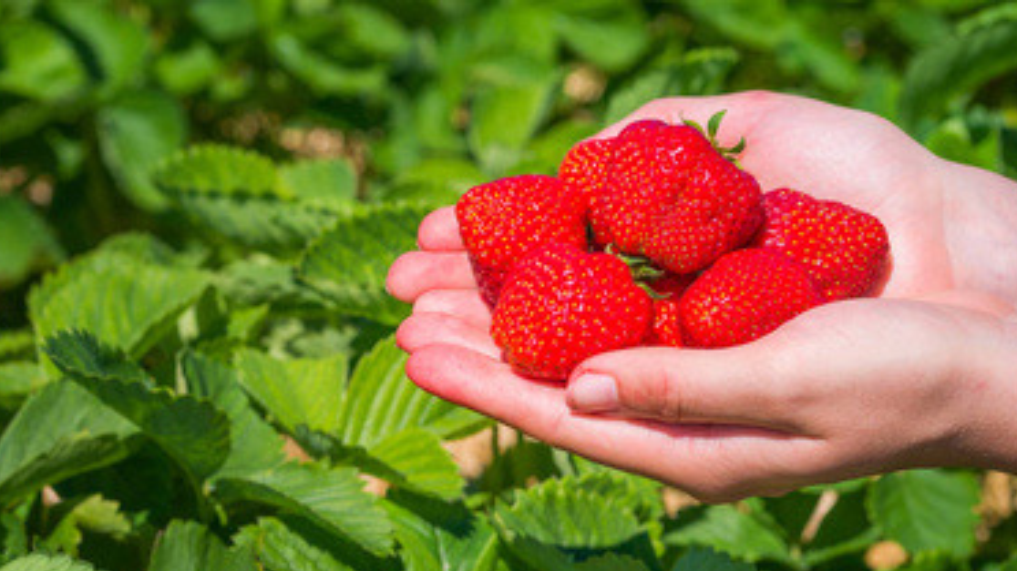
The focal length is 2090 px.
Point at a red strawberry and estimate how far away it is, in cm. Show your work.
Position in the image: (676, 198)
Endpoints: (608, 173), (755, 225)
Apparent size = √((755 - 608)² + (225 - 173)²) = 156 px
True size ≈ 4.3 cm
Depth = focal length · true size / apparent size = 2090 · 4.3 / 156 = 57.6 cm
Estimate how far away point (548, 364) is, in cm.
53.4
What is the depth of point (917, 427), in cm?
49.5
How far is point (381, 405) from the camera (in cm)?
57.7
